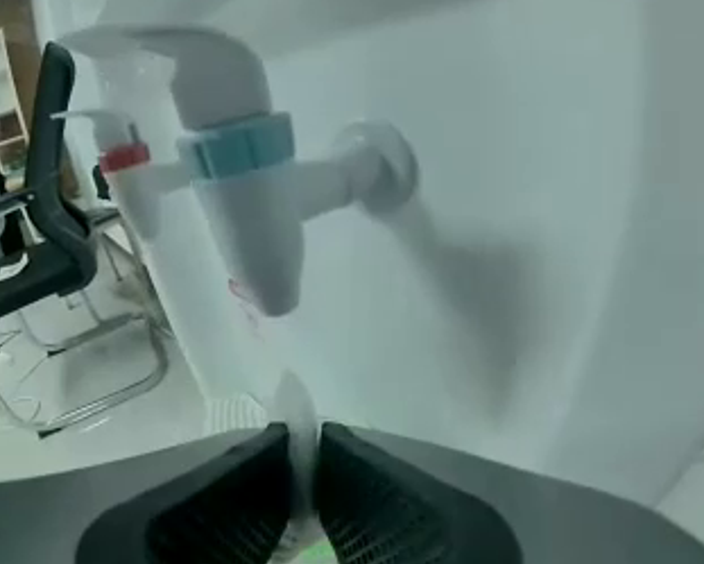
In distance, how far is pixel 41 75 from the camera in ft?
1.743

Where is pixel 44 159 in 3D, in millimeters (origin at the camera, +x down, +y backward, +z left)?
(-290, -594, 734)

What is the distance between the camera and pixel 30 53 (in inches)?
66.37

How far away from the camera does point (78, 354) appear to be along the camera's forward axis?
106.8 centimetres

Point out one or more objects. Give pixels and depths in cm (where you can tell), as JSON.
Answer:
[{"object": "blue-collared tap", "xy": [252, 157]}, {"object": "office chair", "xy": [26, 252], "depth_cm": 79.5}]

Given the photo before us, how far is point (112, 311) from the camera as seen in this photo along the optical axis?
1305 mm

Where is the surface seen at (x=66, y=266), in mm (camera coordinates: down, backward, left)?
(-31, -677, 707)

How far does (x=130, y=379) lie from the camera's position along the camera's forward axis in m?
0.958

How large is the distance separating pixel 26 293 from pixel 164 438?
515mm

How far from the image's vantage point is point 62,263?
0.684 m

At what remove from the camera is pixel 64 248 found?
2.198ft

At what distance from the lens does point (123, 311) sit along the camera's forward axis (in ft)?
4.275
